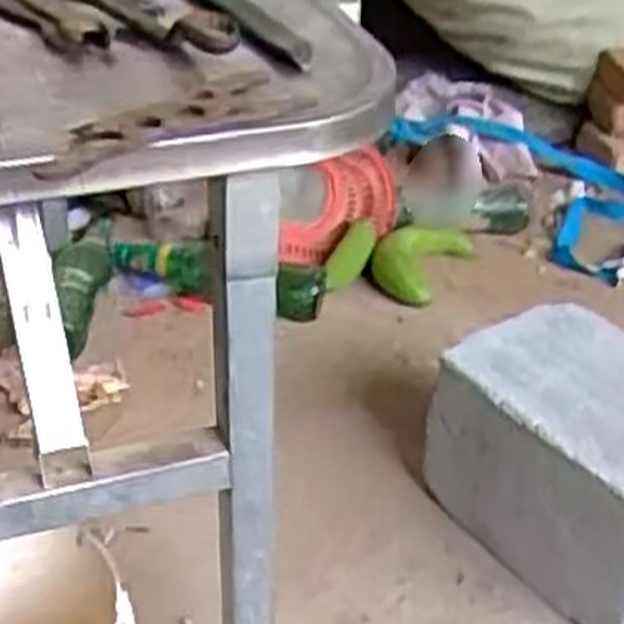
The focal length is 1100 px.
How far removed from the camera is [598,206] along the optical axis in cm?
147.2

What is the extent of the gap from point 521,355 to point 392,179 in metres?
0.538

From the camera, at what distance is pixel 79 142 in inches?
20.82

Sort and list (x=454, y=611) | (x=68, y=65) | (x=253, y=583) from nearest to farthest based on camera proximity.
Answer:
(x=68, y=65), (x=253, y=583), (x=454, y=611)

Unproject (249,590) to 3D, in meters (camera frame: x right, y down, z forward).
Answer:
(-0.043, 0.191, 0.741)

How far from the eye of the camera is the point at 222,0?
0.613m

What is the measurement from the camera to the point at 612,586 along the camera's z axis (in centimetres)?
91.2

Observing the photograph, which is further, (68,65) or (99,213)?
(99,213)

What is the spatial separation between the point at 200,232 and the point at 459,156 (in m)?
0.366

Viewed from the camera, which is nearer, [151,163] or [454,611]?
[151,163]

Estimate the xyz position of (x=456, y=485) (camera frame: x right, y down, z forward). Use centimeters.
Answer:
(14.3, 17.1, 107.3)

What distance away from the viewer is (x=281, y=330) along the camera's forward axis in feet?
4.308

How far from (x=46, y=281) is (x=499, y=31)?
0.902 metres

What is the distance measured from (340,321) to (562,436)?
17.61 inches

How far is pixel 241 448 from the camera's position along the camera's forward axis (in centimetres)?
68.4

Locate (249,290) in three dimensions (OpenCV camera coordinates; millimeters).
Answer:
(-35, -12, 620)

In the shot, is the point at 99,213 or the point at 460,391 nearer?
the point at 460,391

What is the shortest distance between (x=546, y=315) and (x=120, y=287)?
54.8cm

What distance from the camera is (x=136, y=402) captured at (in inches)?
48.72

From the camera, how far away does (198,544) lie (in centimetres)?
111.2

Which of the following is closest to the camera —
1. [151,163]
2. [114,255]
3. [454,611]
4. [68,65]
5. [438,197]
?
[151,163]

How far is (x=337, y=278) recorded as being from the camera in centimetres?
136.8

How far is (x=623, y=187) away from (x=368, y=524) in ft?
2.167
